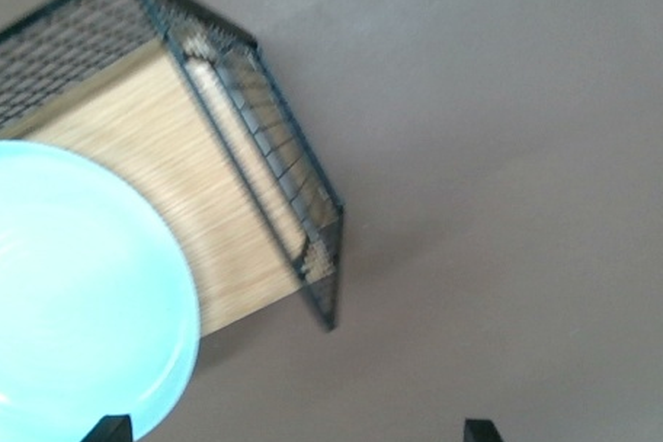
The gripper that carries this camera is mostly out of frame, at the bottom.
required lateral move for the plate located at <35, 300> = Left.
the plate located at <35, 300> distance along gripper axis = 6.0 inches.
